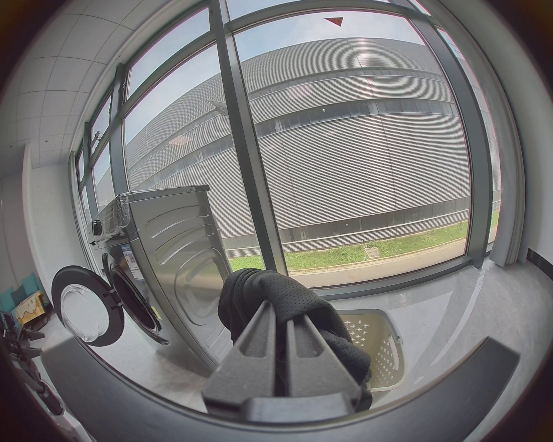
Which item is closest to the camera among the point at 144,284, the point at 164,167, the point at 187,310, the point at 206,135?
the point at 144,284

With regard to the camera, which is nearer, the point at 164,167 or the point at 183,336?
the point at 183,336

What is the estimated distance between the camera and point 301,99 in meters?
0.637

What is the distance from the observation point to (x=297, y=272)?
93.6 cm

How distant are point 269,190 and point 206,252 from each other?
0.457 meters

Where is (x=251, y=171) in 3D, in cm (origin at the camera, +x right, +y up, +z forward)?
(-12.2, 24.1, 69.5)

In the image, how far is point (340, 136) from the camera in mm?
657

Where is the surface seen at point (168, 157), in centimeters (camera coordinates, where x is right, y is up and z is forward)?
(-81.1, 48.1, 92.0)

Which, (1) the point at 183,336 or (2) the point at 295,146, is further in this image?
(2) the point at 295,146

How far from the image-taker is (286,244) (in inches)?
35.21

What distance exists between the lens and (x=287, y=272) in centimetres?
93.9

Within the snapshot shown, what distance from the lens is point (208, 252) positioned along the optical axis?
22.47 inches

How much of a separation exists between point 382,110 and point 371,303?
1.087 meters

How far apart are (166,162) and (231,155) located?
593 mm

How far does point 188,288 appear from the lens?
1.417 ft

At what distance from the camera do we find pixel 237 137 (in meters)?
0.664

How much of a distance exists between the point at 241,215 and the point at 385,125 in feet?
3.155

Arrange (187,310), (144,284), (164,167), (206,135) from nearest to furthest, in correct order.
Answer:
1. (144,284)
2. (187,310)
3. (206,135)
4. (164,167)

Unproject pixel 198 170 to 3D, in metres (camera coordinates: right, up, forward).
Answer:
(-0.517, 0.335, 0.894)

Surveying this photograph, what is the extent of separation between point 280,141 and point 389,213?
0.711 m

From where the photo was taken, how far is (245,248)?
96.4 centimetres

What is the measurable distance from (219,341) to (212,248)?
0.394 meters
